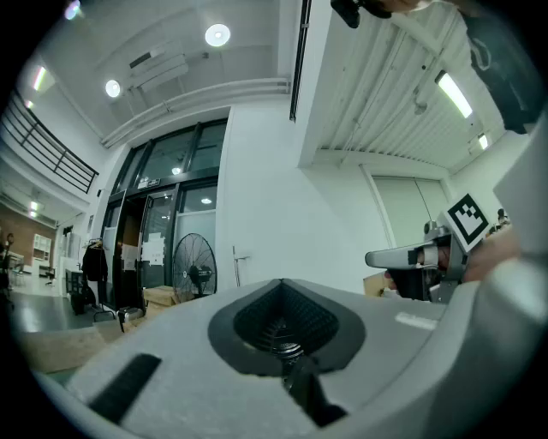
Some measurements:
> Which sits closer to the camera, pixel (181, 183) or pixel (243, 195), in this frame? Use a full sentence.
Between pixel (181, 183) and pixel (243, 195), the one closer to the camera is pixel (243, 195).
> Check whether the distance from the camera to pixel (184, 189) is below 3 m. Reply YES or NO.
YES
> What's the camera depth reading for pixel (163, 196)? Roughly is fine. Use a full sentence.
The range from the camera to pixel (163, 196) is 2.0 m.
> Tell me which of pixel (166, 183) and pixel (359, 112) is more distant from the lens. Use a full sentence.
Ranking pixel (166, 183) and pixel (359, 112) by depth, the farther comes out as pixel (166, 183).
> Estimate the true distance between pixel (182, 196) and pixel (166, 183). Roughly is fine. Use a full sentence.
distance from pixel (182, 196) to pixel (166, 183) is roughly 0.5 m
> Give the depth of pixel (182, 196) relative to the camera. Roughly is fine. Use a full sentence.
The distance from the camera to pixel (182, 196) is 2.1 m.
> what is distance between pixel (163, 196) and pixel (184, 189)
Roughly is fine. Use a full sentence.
Measured point to point, pixel (163, 196) and pixel (184, 189) are 0.5 m apart.
